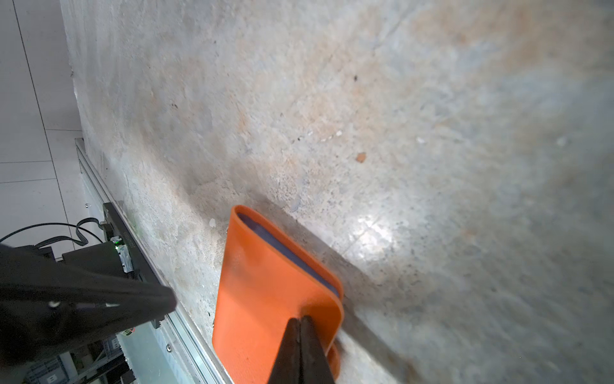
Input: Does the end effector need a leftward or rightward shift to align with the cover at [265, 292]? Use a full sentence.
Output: For alignment with the cover at [265, 292], the direction of travel is left.
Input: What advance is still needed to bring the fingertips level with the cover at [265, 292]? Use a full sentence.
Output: Only counting the approach direction, the cover at [265, 292] is forward of the fingertip plane by 1.6 cm.
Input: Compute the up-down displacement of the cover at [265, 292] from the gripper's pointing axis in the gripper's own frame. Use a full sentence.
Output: In the gripper's frame, the cover at [265, 292] sits relative to its pointing line, up or down, at 0.5 cm up.
